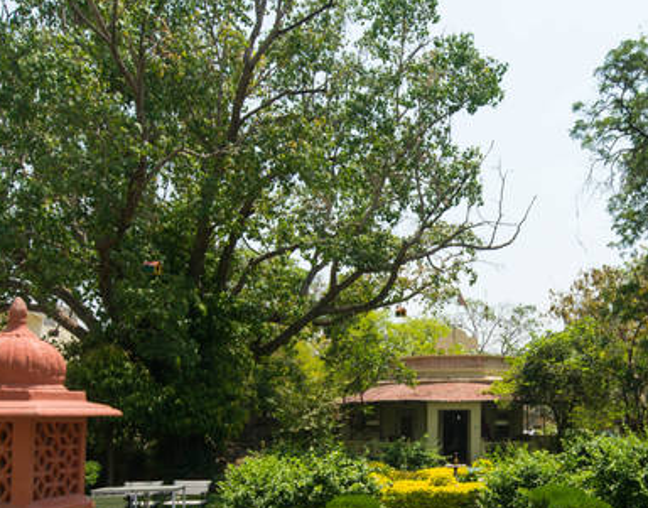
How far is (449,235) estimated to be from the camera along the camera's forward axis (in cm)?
2069

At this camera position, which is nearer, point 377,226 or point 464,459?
point 377,226

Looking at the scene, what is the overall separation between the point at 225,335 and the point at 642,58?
1388cm

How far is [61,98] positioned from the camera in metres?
17.1

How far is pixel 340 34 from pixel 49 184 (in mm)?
8383

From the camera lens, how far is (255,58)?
19624 millimetres

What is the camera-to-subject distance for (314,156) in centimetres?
1850

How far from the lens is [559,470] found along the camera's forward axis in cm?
1191

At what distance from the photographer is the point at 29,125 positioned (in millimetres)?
17949

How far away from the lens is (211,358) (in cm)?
1924

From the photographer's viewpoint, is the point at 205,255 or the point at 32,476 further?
the point at 205,255

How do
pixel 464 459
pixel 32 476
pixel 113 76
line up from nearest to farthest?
pixel 32 476, pixel 113 76, pixel 464 459

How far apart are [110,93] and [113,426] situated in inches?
311

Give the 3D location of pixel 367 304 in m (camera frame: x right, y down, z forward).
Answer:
(1.34, 1.52, 21.28)

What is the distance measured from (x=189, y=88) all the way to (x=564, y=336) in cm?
1296

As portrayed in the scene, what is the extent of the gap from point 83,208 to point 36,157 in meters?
2.05

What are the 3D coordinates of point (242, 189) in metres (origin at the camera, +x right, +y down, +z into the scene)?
(-1.78, -1.42, 18.26)

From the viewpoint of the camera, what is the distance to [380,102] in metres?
20.1

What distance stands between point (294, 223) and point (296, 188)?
3.54 feet

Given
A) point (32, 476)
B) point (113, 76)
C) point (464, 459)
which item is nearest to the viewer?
point (32, 476)

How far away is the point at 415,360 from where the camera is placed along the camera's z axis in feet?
95.9

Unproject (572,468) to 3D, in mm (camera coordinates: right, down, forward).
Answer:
(4488, 3857, 12026)

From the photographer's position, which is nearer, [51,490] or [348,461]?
[51,490]
